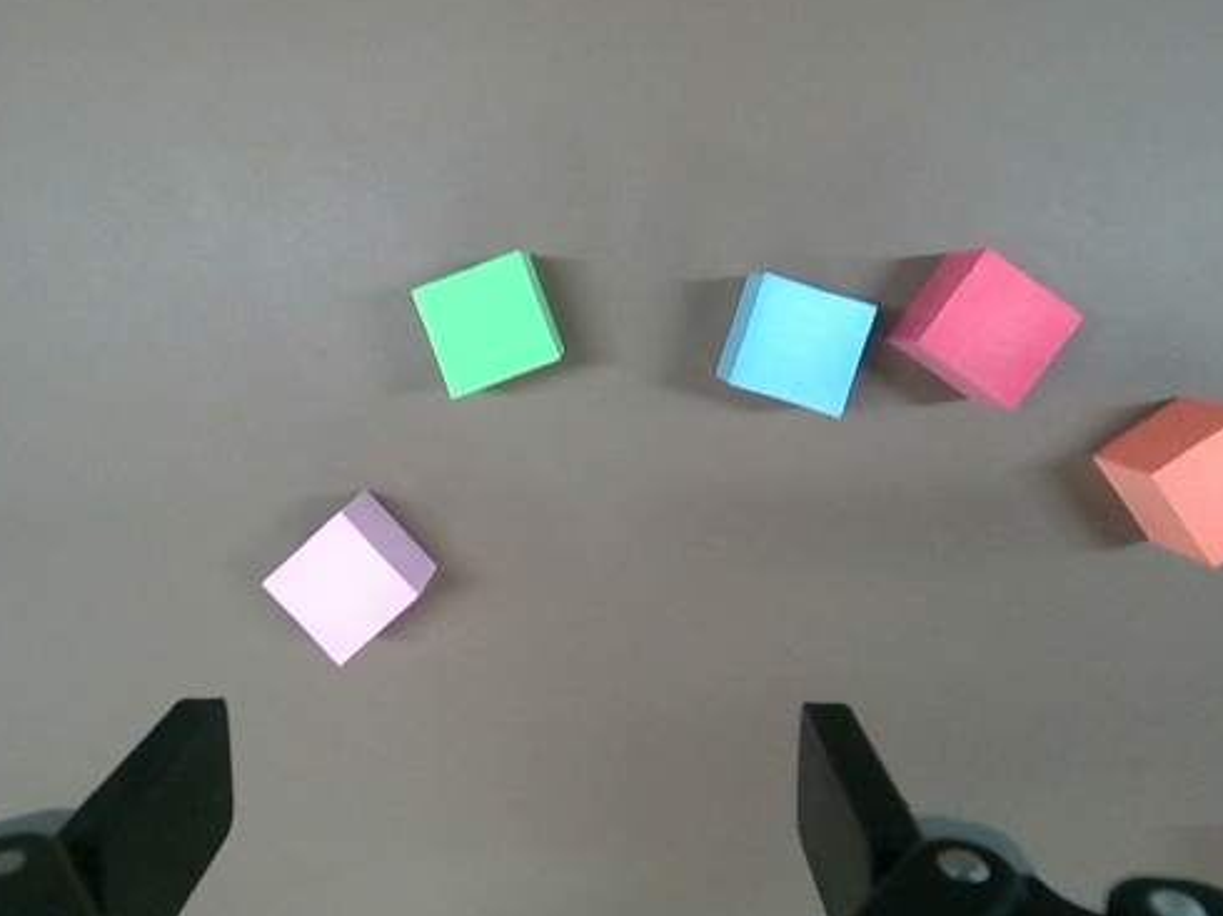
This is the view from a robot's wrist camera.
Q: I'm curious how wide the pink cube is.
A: 77 millimeters.
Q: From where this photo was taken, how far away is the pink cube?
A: 514 millimeters.
